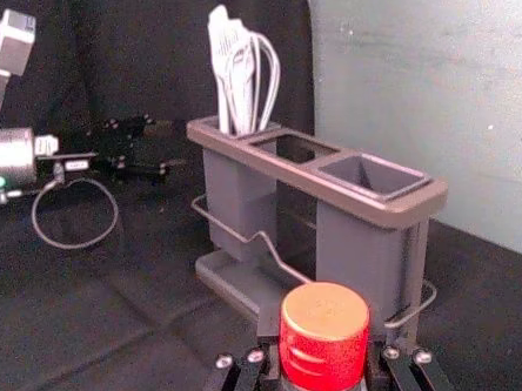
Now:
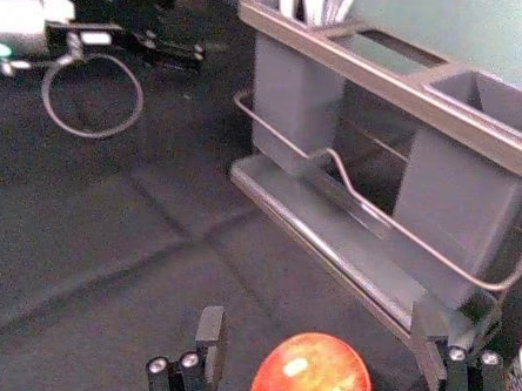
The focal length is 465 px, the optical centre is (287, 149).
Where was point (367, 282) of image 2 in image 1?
hidden
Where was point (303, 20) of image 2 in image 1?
[235, 133]
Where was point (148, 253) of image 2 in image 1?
[120, 343]
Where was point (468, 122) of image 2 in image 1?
[342, 192]
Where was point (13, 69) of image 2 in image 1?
[8, 198]
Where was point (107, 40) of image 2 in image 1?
[85, 166]
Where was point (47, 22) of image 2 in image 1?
[36, 156]
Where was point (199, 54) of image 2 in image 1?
[162, 169]
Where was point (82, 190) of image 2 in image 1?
[65, 296]
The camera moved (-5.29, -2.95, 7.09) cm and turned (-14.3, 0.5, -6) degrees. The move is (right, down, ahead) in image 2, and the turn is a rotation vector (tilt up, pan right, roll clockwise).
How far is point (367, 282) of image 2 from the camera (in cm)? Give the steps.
Same point in image 1: hidden, so can't triangulate
Estimated depth ≈ 31.5 cm
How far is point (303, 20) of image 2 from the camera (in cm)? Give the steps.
Same point in image 1: (235, 133)
Lens distortion: small
Corrected for the turn = (235, 133) rotated by (14.3, -0.5, 6) degrees = (237, 7)
Shift in x = 237 − 303 = -66 px
Pixels from centre = 237 − 287 = -50 px
Depth = (focal length × move right − pixels from centre × move ahead) / shift = (465 × (-5.29) − (-50) × 7.09) / (-66) = (-2459.85 − (-354.5)) / (-66) = -2105.35 / (-66) = 31.9 cm
